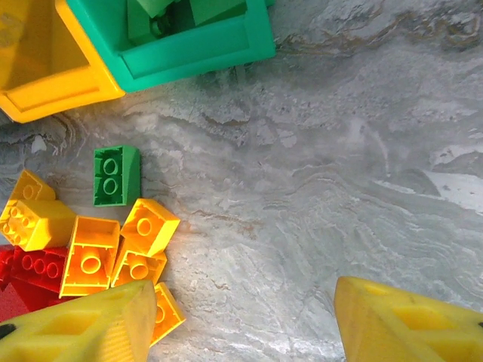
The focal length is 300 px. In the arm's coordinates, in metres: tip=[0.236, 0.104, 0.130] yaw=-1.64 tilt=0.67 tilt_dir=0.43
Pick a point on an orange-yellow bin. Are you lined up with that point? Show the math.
Orange-yellow bin: pixel (45, 87)
Spot straight below the gripper: (305, 253)
Error right in the picture ≈ -0.195 m
Error up in the picture ≈ 0.134 m
Picture right, in the arm's axes = (cos(yaw), sin(yaw)) = (cos(-1.64), sin(-1.64)) = (-0.069, -0.998)
Picture up, in the arm's axes = (-sin(yaw), cos(yaw)) = (0.998, -0.069)
Move = error right × picture right + error up × picture up = -0.195 × (-0.069, -0.998) + 0.134 × (0.998, -0.069) = (0.147, 0.185) m
Goal = tip + move = (0.236, 0.104) + (0.147, 0.185) = (0.383, 0.289) m
Length of the move = √(0.147² + 0.185²) = 0.236 m
Lined up (within 0.02 m)? 0.236 ≥ 0.02, so no
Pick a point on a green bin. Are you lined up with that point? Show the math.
Green bin: pixel (204, 49)
Spot straight below the gripper: (305, 253)
Error right in the picture ≈ -0.055 m
Error up in the picture ≈ 0.138 m
Picture right, in the arm's axes = (cos(yaw), sin(yaw)) = (cos(-1.64), sin(-1.64)) = (-0.069, -0.998)
Picture up, in the arm's axes = (-sin(yaw), cos(yaw)) = (0.998, -0.069)
Move = error right × picture right + error up × picture up = -0.055 × (-0.069, -0.998) + 0.138 × (0.998, -0.069) = (0.142, 0.045) m
Goal = tip + move = (0.236, 0.104) + (0.142, 0.045) = (0.378, 0.149) m
Length of the move = √(0.142² + 0.045²) = 0.149 m
Lined up (within 0.02 m)? 0.149 ≥ 0.02, so no
